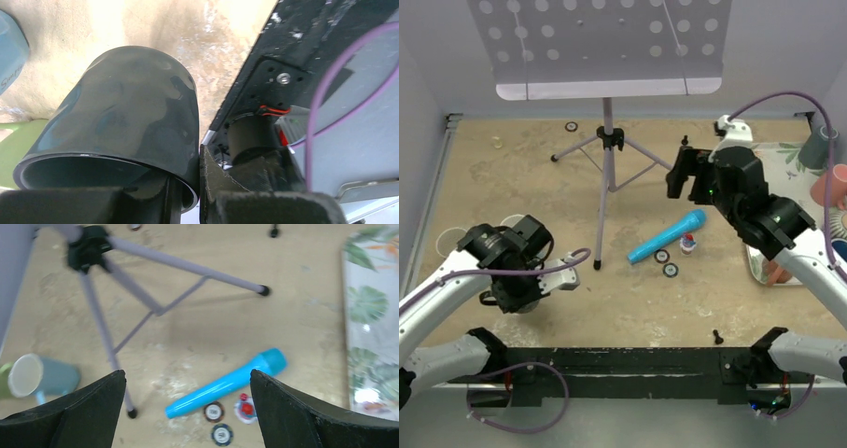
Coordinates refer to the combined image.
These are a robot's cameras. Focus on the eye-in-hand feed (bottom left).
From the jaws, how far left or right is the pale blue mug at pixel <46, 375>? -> Best guess: 269 mm left.
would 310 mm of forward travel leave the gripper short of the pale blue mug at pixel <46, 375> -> No.
